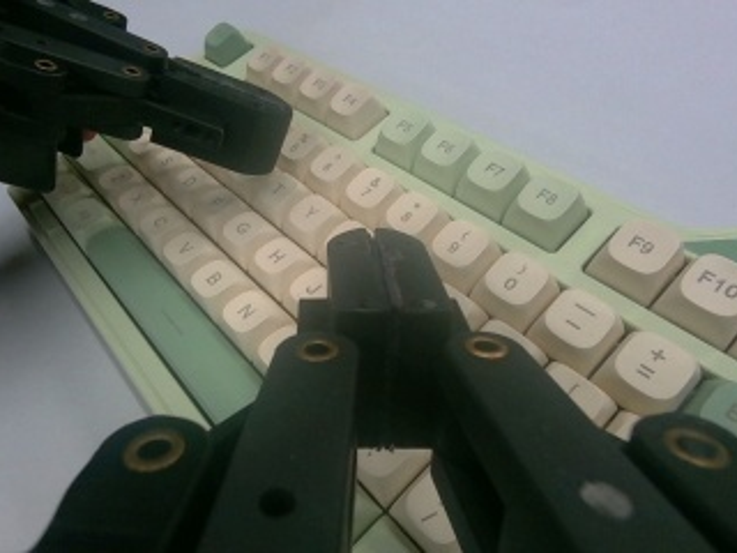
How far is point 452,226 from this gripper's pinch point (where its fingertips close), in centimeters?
4.9

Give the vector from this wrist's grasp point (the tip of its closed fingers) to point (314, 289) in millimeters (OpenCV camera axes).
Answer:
(-18, -3, 36)

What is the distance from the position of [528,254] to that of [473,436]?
96 mm

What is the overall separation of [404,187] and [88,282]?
0.384 ft

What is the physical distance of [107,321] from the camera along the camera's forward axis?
162 millimetres

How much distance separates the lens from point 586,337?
125 mm

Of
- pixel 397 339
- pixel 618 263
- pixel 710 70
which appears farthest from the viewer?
pixel 710 70

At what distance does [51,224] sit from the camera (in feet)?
0.636

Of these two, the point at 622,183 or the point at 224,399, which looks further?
the point at 622,183

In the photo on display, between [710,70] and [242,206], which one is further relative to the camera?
[710,70]

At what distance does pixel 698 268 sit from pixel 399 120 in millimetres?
102

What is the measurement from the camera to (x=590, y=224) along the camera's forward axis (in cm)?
15.1

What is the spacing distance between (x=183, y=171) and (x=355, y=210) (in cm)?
7.5

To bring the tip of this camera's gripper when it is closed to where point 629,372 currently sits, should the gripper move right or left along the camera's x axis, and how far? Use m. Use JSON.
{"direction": "right", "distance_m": 0.059}

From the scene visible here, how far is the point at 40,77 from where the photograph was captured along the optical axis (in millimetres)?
123

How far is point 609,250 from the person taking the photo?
13.6cm

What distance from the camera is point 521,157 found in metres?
0.161

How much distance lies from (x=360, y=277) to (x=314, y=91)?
13.2 centimetres

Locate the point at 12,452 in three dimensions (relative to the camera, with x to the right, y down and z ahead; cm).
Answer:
(-12.0, 6.0, 16.1)

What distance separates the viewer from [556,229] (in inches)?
5.75

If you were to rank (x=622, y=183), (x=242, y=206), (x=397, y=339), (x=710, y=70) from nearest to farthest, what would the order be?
(x=397, y=339), (x=242, y=206), (x=622, y=183), (x=710, y=70)

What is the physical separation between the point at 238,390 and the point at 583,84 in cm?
21.1

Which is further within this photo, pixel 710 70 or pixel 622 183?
pixel 710 70

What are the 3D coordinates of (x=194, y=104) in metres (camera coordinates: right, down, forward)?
(-0.052, -0.051, 0.145)

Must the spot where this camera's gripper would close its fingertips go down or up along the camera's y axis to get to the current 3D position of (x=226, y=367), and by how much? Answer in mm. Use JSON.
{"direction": "down", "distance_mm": 19}

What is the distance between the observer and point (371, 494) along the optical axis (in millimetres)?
116

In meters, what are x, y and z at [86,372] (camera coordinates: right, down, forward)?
(-0.103, 0.035, 0.176)
